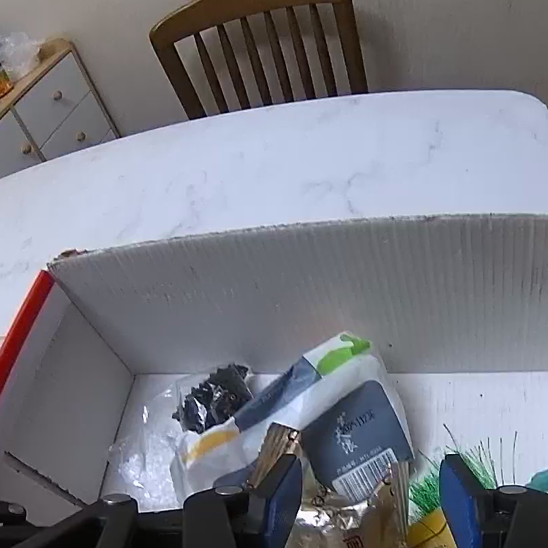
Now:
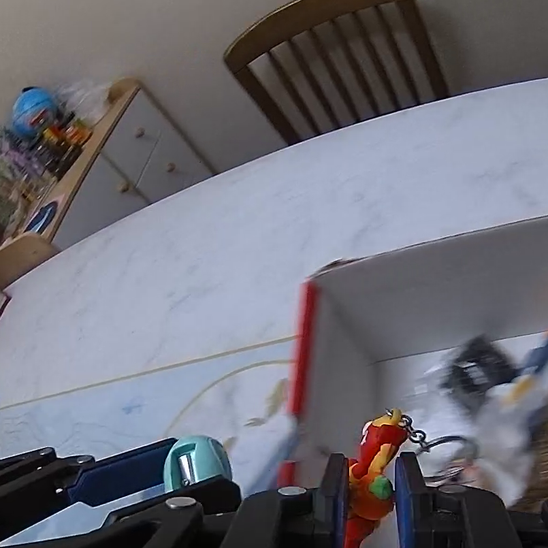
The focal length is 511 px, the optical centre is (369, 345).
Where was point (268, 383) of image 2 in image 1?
hidden
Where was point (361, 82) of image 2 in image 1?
[283, 82]
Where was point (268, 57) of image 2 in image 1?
[195, 40]
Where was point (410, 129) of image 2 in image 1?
[273, 124]
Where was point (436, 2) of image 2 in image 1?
[379, 13]
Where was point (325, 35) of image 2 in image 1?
[257, 27]
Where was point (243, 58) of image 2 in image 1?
[170, 37]
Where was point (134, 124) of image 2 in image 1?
[54, 86]
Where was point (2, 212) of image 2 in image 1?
out of view
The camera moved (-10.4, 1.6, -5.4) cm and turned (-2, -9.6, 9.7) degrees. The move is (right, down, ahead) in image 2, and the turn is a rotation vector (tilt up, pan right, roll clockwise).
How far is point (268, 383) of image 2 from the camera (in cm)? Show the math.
Match in image 1: hidden, so can't triangulate
Depth ≈ 43.7 cm
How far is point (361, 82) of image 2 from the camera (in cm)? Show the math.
Match in image 1: (283, 82)
Lens distortion: too large to triangulate
Depth ≈ 108.4 cm
